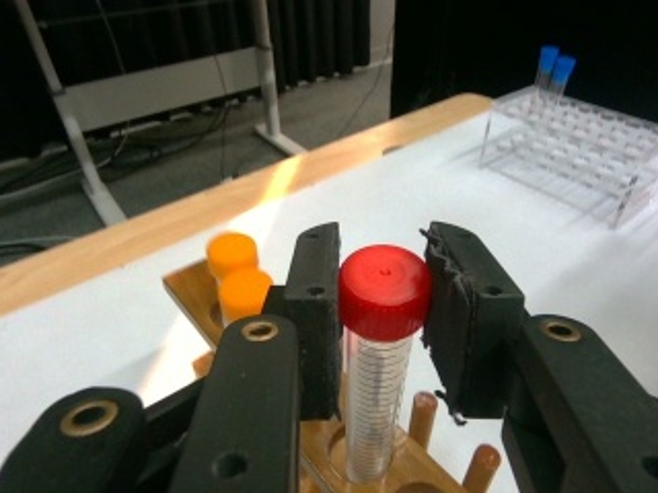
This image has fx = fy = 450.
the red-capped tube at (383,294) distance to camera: 90 mm
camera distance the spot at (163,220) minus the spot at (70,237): -1020 mm
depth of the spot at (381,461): 138 mm
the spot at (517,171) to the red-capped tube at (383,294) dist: 440 mm
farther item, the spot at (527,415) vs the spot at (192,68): the spot at (192,68)
